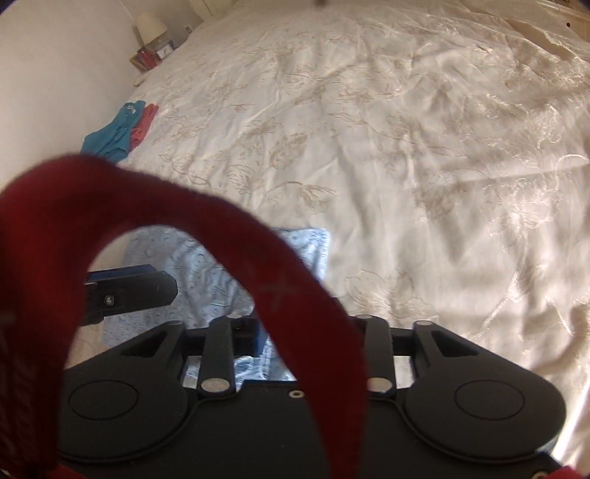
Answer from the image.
How far is point [328, 261] from where the picture was taken in cm?
=> 24.6 centimeters.
Distance between the red garment @ [144, 123] and the lamp @ [151, 37] please
(Unit: cm)
=> 142.0 centimeters.
what's the real distance the teal garment @ [110, 136] to point [305, 53]
(Unit: cm)
=> 50.8 centimeters.
What's the range from the camera to the red garment @ [144, 123] in cm?
=> 60.5 centimeters.
Which has the lower depth value, the lamp @ [151, 37] or the teal garment @ [110, 136]?
=> The teal garment.
Quick one: point [452, 91] or point [251, 47], which is farther out from the camera?
=> Point [251, 47].
